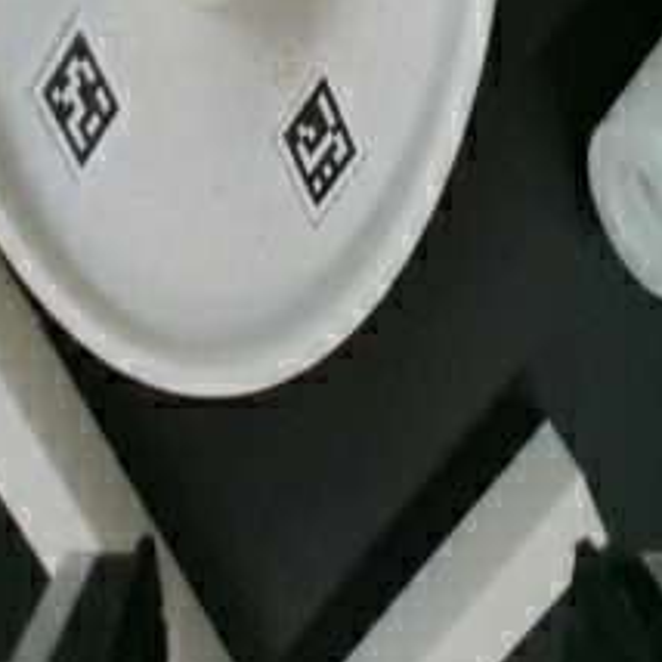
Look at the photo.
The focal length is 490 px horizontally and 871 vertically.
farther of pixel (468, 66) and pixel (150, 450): pixel (150, 450)
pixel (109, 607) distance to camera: 70 millimetres
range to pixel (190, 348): 194 millimetres
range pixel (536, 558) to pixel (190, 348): 142 millimetres
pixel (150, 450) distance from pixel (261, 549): 53 millimetres
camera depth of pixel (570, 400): 209 millimetres
